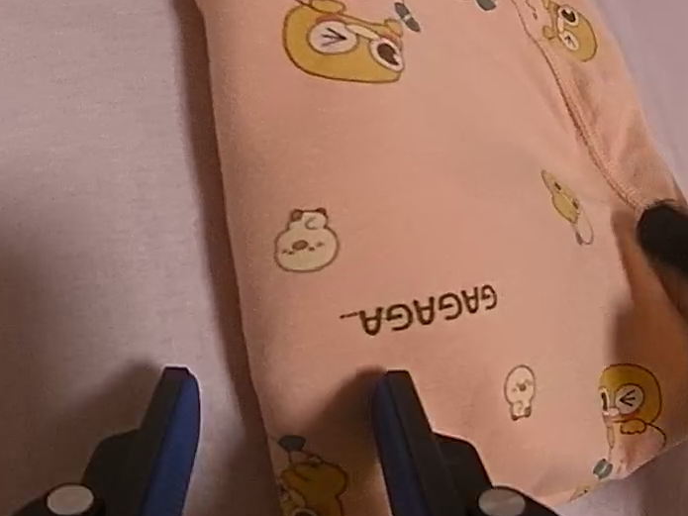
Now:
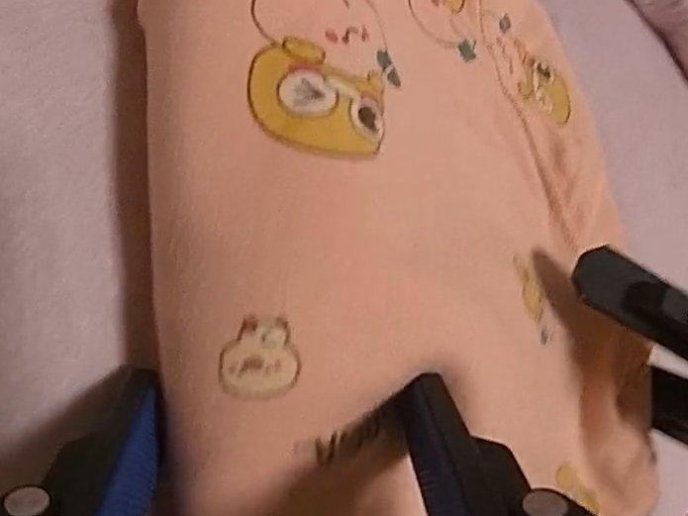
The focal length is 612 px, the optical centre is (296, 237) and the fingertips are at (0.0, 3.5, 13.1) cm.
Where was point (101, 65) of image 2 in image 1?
[170, 46]
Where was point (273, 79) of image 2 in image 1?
[303, 30]
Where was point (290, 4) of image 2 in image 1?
out of view
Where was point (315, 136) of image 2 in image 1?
[341, 69]
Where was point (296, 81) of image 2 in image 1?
[322, 29]
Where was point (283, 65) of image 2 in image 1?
[311, 19]
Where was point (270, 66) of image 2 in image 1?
[300, 21]
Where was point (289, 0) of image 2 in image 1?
out of view
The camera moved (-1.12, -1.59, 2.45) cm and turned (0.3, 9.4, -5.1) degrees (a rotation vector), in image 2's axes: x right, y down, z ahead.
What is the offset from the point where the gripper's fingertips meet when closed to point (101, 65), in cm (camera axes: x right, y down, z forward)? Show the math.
Match in image 1: (170, 46)
Lens distortion: significant, but it mostly cancels in the depth
Corrected for the turn = (170, 46) rotated by (-0.3, -9.4, 5.1) degrees = (80, 25)
Parallax in y = 25 − 65 = -40 px
Pixels from centre = 25 − 237 = -212 px
Depth = (focal length × move down − pixels from centre × move ahead) ÷ parallax = (612 × (-1.59) − (-212) × 2.45) ÷ (-40) = (-973.08 − (-519.4)) ÷ (-40) = -453.68 ÷ (-40) = 11.3 cm
Right of the camera ≈ -3.8 cm
Down from the camera ≈ -3.4 cm
Offset = (right, down, depth) − fingertips = (-3.8, -3.4, 11.3) − (0.0, 3.5, 13.1) = (-3.8, -6.9, -1.8) cm
Between the fingers? no
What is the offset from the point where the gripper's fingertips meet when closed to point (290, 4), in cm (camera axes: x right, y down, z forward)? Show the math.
Match in image 1: out of view, so can't triangulate
Estimated depth ≈ 11.7 cm
Right of the camera ≈ -0.1 cm
Down from the camera ≈ -4.7 cm
Offset = (right, down, depth) − fingertips = (-0.1, -4.7, 11.7) − (0.0, 3.5, 13.1) = (-0.1, -8.2, -1.4) cm
Between the fingers? no
